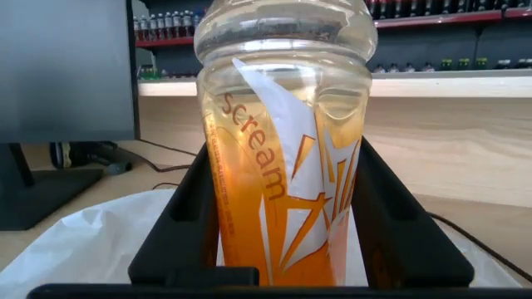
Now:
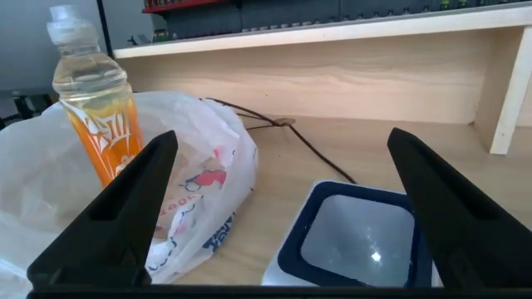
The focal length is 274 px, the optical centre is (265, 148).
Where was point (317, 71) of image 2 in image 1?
[452, 135]
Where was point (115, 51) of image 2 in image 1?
[139, 86]
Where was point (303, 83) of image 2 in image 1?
[424, 149]
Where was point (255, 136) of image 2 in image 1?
hidden
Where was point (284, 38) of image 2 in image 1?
[432, 86]
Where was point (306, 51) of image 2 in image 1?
[439, 106]
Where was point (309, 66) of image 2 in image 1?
[440, 127]
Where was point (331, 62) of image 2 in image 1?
[478, 124]
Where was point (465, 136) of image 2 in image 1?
out of view
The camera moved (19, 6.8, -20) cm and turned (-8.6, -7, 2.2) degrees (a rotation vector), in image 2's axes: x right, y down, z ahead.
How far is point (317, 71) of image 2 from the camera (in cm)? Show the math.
In image 1: (452, 135)
Lens distortion: small
With the camera's turn undone = (452, 135) rotated by (8.6, 7, -2.2) degrees = (509, 81)
Shift in x = 509 − 317 = 192 px
Pixels from centre = 509 − 265 = 244 px
Depth = (focal length × move right − pixels from centre × move ahead) / shift = (274 × 19 − 244 × (-20)) / 192 = (5206 − (-4880)) / 192 = 10086 / 192 = 52.5 cm
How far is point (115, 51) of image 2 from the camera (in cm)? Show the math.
In image 1: (139, 86)
Lens distortion: small
With the camera's turn undone = (139, 86) rotated by (8.6, 7, -2.2) degrees = (170, 49)
Shift in x = 170 − 115 = 55 px
Pixels from centre = 170 − 265 = -95 px
Depth = (focal length × move right − pixels from centre × move ahead) / shift = (274 × 19 − (-95) × (-20)) / 55 = (5206 − 1900) / 55 = 3306 / 55 = 60.1 cm
